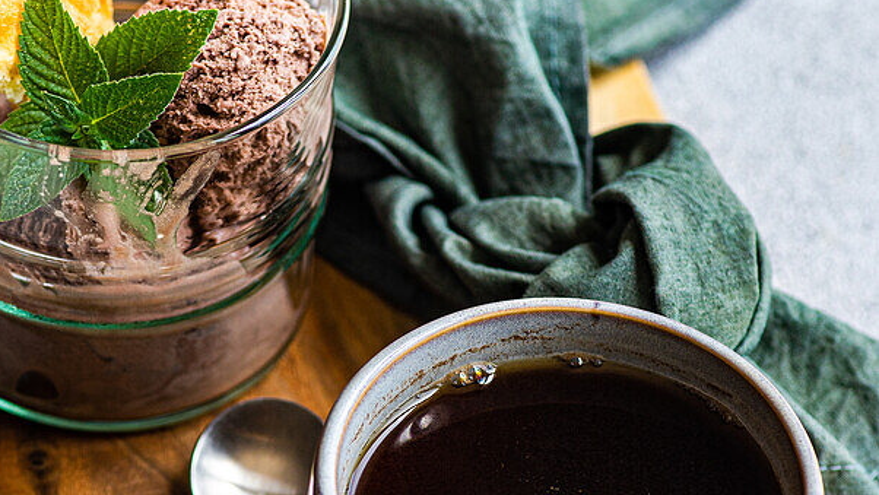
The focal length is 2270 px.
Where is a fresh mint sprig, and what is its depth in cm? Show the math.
Location: (85, 105)
Endpoints: (5, 221), (162, 9)
Apparent size = sqrt((162 - 5)**2 + (221 - 9)**2) = 264 px
Real size ~ 4.9 cm
Distance = focal length * real size / apparent size = 2270 * 4.9 / 264 = 42.1 cm
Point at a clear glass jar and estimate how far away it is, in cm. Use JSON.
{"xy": [206, 192], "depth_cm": 43.4}
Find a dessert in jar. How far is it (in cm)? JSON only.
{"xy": [12, 137], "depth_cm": 41.4}
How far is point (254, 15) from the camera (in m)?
0.447
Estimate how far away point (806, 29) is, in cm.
58.8
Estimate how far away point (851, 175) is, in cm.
54.8
